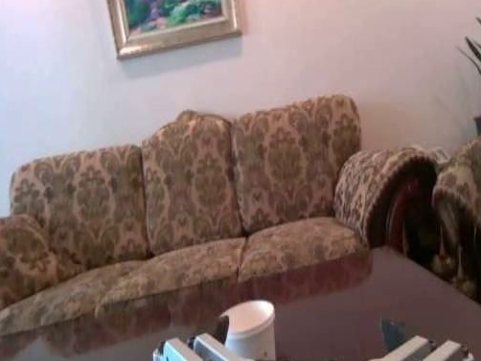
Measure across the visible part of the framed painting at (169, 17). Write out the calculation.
True size ≈ 78.0 cm
Edge pixels: (112, 23), (237, 12)
Apparent size = √((237 - 112)² + (23 - 12)²) = 125 px
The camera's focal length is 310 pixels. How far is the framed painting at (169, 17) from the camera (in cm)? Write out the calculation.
Distance from the camera = focal length × true size / apparent size = 310 × 78.0 / 125 = 193.4 cm
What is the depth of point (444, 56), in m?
2.098
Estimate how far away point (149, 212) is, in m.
1.743
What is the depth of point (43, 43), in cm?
193.1
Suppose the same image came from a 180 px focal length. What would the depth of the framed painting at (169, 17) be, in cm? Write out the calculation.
Distance from the camera = focal length × true size / apparent size = 180 × 78.0 / 125 = 112.3 cm
